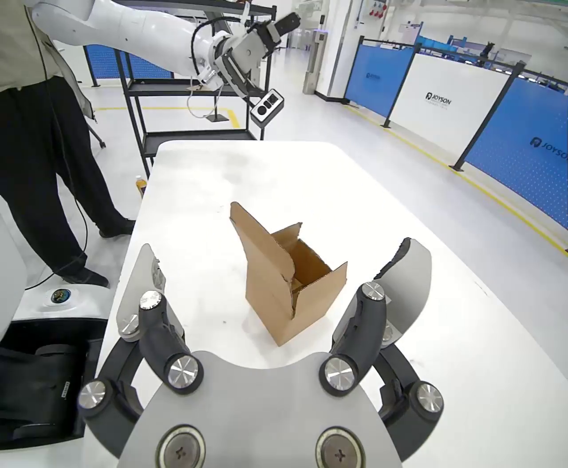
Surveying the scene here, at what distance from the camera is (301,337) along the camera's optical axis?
0.268m

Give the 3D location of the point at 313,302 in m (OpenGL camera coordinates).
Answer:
(0.046, -0.077, -0.222)

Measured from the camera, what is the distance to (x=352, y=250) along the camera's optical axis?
388 mm

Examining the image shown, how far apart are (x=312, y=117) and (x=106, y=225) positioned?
3.274 meters

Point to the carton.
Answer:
(288, 302)

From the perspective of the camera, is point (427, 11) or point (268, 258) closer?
point (268, 258)

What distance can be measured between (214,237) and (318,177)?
34.0cm

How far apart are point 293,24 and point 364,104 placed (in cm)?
427.0

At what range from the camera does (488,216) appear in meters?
1.842

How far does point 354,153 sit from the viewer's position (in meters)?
2.516

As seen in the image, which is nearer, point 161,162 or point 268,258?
point 268,258

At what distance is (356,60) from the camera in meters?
3.631

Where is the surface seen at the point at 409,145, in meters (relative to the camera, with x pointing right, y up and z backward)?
(2.076, 1.248, -3.018)

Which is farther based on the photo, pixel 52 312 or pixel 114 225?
pixel 114 225

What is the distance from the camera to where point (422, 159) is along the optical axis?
265.2 cm

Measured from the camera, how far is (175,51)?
1.246 ft

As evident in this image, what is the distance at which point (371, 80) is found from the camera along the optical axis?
135.08 inches

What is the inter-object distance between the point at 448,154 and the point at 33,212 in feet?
12.341
